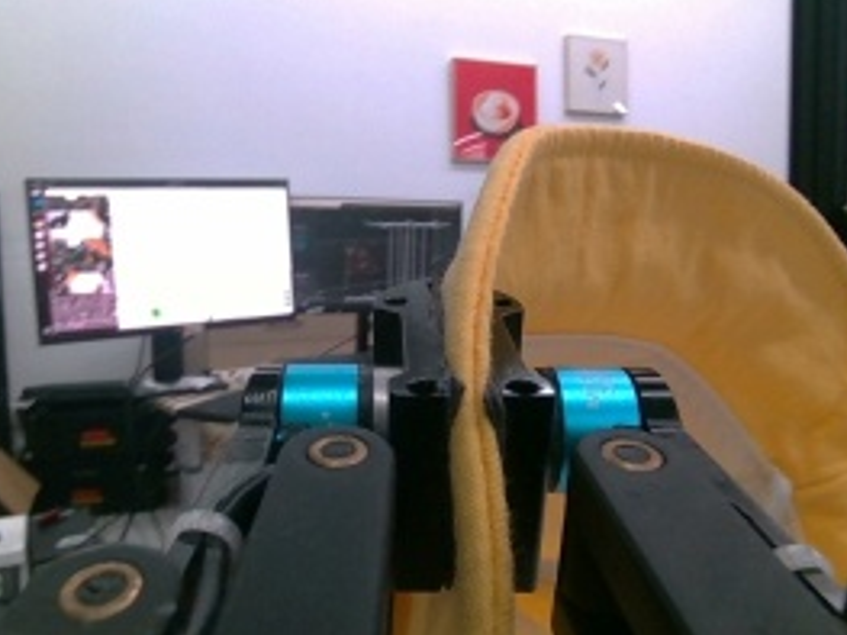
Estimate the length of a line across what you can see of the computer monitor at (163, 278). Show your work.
True size: about 60.6 cm
Edges: (33, 278), (291, 278)
Apparent size = 291 - 33 = 258 px
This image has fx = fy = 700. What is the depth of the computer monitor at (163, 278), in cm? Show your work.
Depth = focal length * true size / apparent size = 700 * 60.6 / 258 = 164.4 cm
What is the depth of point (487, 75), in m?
3.551
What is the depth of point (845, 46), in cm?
127.9
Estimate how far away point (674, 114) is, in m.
3.956
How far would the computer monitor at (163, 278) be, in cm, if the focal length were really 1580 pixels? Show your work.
Depth = focal length * true size / apparent size = 1580 * 60.6 / 258 = 371.1 cm
